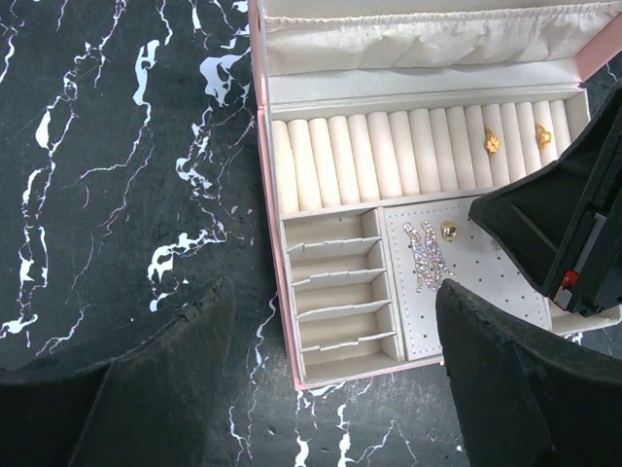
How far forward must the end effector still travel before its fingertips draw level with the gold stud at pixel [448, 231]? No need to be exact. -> 4 inches
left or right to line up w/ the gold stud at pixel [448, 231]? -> right
